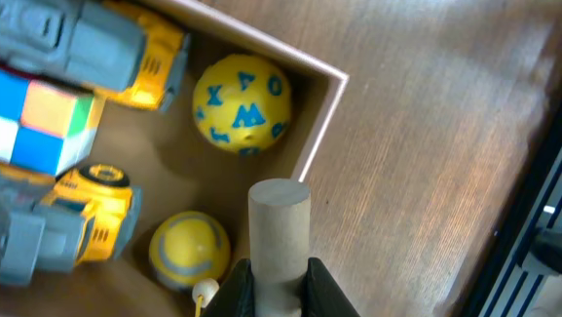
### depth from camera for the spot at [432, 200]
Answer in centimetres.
29.6 cm

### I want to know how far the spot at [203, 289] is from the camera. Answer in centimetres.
20.5 cm

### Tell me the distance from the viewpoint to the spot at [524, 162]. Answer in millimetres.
301 mm

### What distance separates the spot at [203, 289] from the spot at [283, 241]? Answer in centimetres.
15.4 cm

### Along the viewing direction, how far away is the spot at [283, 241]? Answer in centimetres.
7.6 cm

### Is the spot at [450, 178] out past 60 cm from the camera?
no

